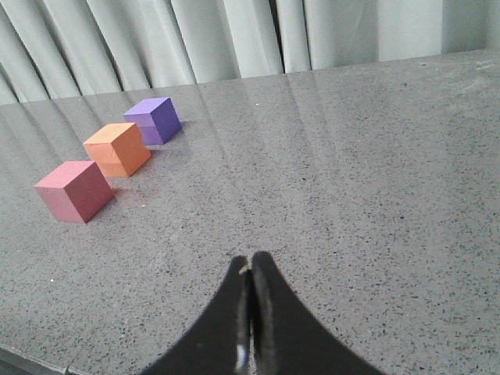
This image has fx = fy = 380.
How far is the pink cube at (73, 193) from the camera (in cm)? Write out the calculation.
Real span: about 8.1 cm
Edges: (49, 209), (102, 174)
Span in pixels = sqrt((102 - 49)^2 + (209 - 174)^2) = 64 px
Distance = focal length * real span / span in pixels = 380 * 8.1 / 64 = 48.1 cm
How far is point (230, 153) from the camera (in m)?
0.552
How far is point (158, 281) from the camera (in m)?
0.376
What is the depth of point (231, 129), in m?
0.620
